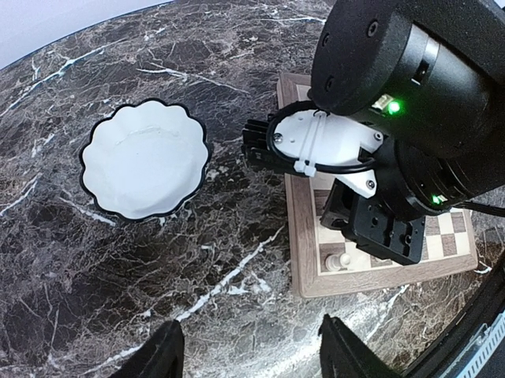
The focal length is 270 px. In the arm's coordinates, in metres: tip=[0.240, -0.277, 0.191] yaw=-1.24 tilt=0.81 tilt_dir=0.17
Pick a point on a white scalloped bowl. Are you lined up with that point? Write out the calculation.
White scalloped bowl: pixel (146, 157)
Where the gripper would land if lowered vertically: (222, 308)
Gap right in the image ≈ -0.090 m
Gap up in the image ≈ 0.163 m
Image right, in the arm's axes = (cos(yaw), sin(yaw)) = (cos(-1.24), sin(-1.24)) = (0.325, -0.946)
Image up, in the arm's axes = (-sin(yaw), cos(yaw)) = (0.946, 0.325)
Move = gap right * image right + gap up * image up = -0.090 * (0.325, -0.946) + 0.163 * (0.946, 0.325) = (0.125, 0.138) m
New position = tip + move = (0.240, -0.277) + (0.125, 0.138) = (0.365, -0.139) m
Length of the move = sqrt(0.125^2 + 0.138^2) = 0.186 m
Lined up (within 0.02 m)? 0.186 >= 0.02, so no
